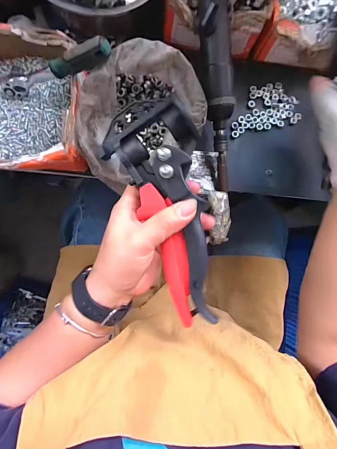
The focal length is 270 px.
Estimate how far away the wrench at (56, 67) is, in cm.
31.1
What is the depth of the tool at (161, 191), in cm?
24.7
